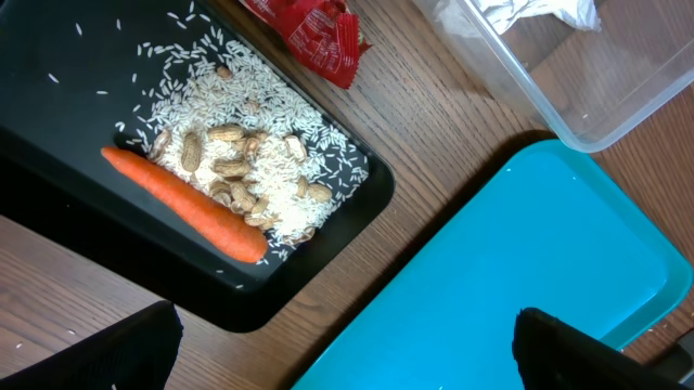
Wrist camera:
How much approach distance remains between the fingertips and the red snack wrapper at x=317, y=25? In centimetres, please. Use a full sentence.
The gripper's remaining advance to be level with the red snack wrapper at x=317, y=25 is 16.3cm.
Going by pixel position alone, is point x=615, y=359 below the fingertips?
Yes.
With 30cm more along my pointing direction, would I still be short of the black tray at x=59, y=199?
No.
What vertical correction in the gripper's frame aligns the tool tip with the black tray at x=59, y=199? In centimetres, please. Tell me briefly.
Move the gripper 4.2cm down.
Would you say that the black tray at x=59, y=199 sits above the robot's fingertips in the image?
Yes.
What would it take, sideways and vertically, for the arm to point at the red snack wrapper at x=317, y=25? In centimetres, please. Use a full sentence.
To face the red snack wrapper at x=317, y=25 head-on, the hand should translate 1.8cm left and 7.1cm up.
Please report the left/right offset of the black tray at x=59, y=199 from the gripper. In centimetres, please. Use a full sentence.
The left/right displacement of the black tray at x=59, y=199 relative to the tool tip is 20.9cm left.
